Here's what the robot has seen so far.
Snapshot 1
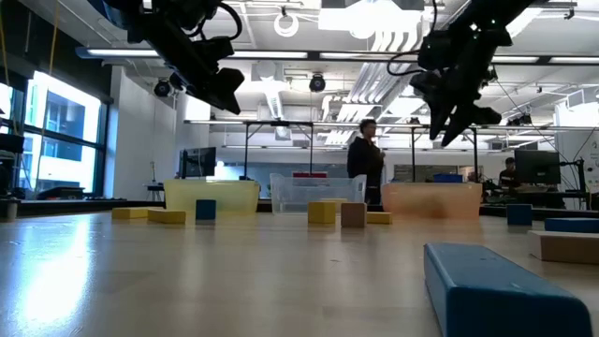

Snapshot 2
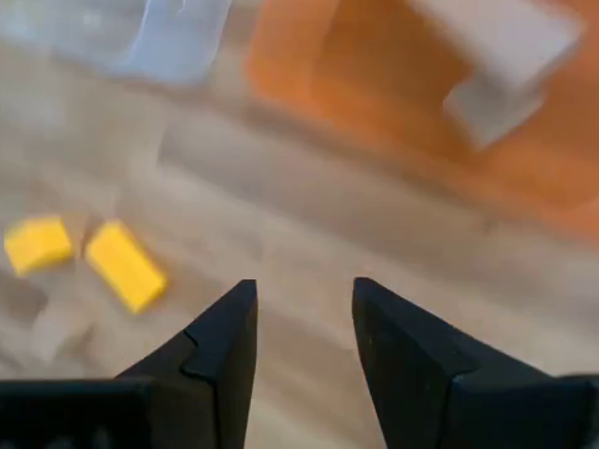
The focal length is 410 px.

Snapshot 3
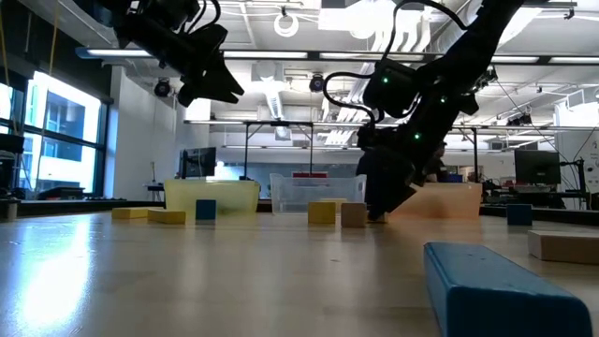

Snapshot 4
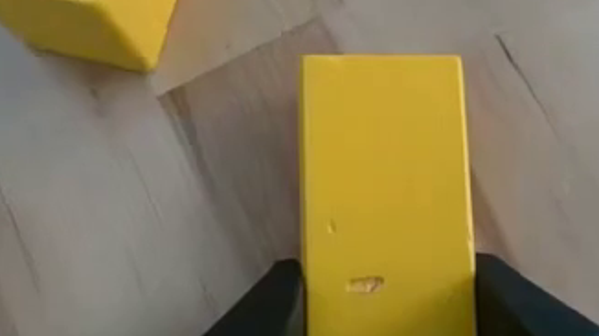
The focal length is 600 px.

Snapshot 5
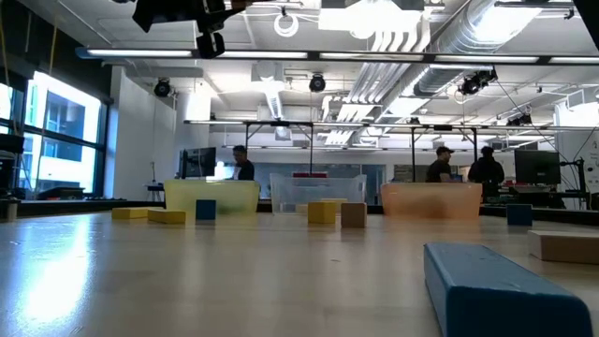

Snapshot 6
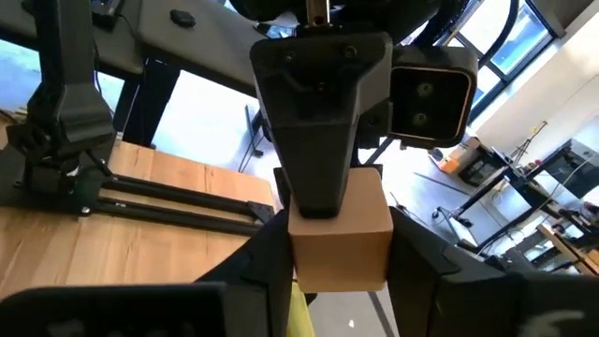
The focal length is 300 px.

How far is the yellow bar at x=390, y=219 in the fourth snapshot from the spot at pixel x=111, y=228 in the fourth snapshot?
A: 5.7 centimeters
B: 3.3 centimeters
A
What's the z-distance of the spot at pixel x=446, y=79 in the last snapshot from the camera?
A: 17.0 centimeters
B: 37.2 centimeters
A
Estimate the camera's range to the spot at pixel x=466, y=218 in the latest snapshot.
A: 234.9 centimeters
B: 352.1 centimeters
B
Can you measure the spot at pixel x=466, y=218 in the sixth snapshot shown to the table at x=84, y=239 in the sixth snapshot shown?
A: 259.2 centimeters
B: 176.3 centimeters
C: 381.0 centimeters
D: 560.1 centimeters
C
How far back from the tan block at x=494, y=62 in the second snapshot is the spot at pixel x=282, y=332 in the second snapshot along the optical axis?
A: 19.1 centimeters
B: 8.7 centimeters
B
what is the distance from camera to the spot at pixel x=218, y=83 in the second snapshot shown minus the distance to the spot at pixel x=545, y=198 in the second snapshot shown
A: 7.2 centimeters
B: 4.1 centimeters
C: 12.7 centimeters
B
